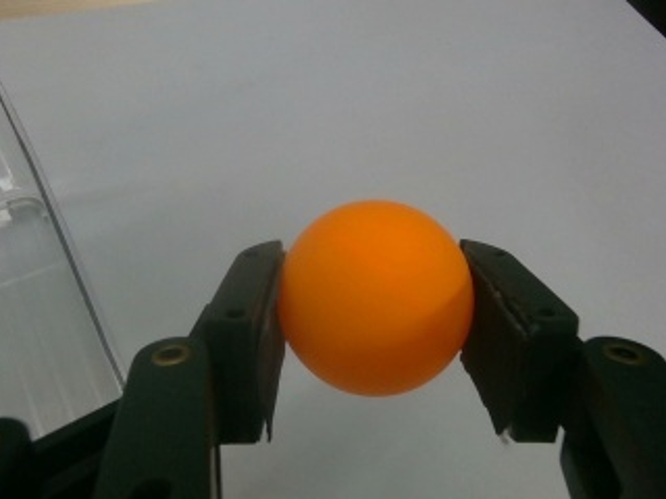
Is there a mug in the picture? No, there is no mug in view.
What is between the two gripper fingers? An orange ball is between the two gripper fingers.
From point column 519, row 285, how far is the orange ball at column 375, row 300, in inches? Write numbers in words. one inch
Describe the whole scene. Two dark gripper fingers hold a smooth orange ball above a plain pale grey surface. Part of a clear plastic container is visible at the left edge. A light tan strip shows in the top left corner, and a dark patch is in the top right corner.
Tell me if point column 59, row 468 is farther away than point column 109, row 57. no
